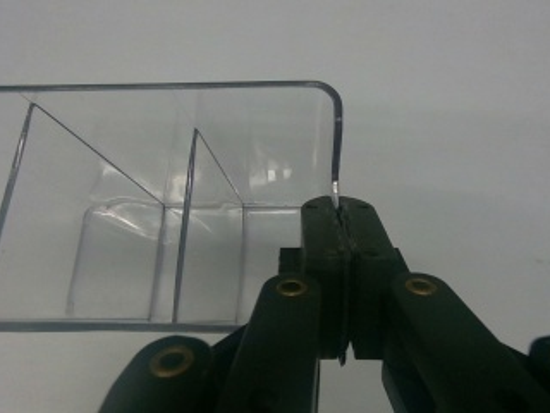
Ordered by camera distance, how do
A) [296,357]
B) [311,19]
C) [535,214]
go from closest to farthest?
1. [296,357]
2. [535,214]
3. [311,19]

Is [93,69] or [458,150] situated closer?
[458,150]

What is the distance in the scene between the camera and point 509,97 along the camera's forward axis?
0.638 feet

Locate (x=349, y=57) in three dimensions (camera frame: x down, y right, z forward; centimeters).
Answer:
(-8.6, 4.4, 21.2)

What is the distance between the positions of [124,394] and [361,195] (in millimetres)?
154

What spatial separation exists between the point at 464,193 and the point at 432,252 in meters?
0.035

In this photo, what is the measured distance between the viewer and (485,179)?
0.183 m

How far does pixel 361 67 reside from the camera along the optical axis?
0.210 metres

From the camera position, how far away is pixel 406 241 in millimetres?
179

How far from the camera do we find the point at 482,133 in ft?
0.625

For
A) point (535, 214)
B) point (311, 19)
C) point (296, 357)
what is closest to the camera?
point (296, 357)

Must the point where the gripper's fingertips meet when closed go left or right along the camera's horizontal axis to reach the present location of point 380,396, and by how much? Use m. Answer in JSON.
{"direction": "right", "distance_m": 0.030}

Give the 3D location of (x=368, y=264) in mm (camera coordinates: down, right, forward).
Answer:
(12, 19, 76)

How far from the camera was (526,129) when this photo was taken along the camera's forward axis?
0.188 metres

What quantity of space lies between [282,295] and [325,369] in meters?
0.114

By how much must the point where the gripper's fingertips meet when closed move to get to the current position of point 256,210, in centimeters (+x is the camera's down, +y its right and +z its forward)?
(-0.4, -2.6, 7.9)

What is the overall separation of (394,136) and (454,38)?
0.241 feet

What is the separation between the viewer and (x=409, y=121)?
0.646 feet

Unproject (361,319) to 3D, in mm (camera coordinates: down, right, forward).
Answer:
(23, 18, 77)

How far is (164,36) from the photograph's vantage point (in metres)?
0.231

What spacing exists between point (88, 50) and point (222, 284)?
16.7 cm

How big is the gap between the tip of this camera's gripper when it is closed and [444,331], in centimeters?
5.6

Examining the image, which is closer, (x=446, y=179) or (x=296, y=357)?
(x=296, y=357)

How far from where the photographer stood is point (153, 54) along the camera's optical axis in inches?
9.00

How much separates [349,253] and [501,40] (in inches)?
7.87

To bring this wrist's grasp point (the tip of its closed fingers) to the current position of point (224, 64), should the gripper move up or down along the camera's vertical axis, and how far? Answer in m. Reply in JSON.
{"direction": "up", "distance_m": 0.089}

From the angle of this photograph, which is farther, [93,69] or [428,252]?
[93,69]
